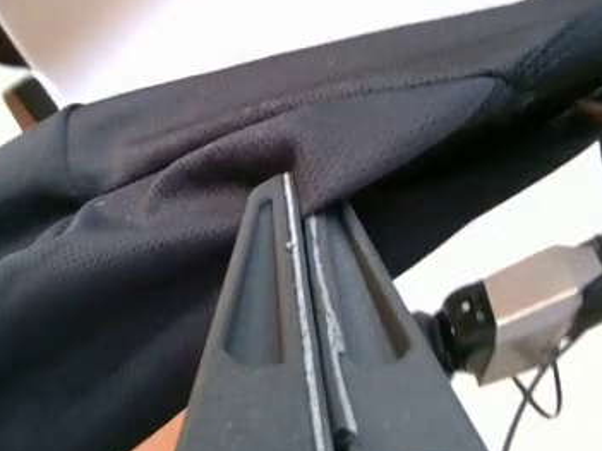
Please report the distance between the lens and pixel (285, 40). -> Around 128.4 centimetres.
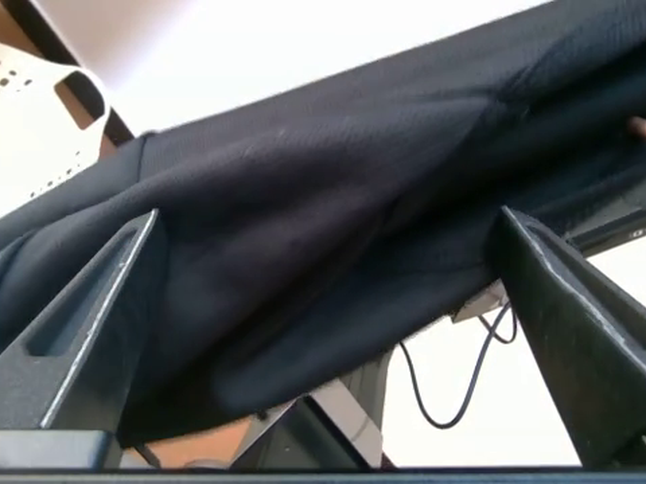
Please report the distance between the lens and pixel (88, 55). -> Around 129.7 centimetres.
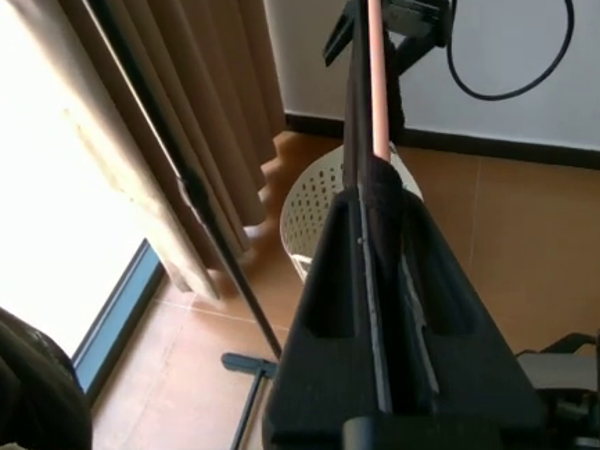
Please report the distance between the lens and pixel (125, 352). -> Around 142.2 centimetres.
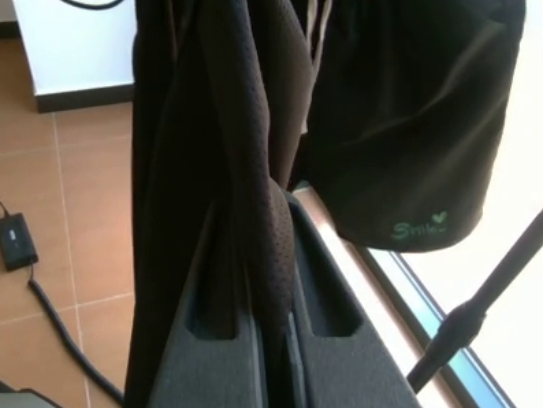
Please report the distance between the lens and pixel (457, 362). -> Around 127.6 centimetres.
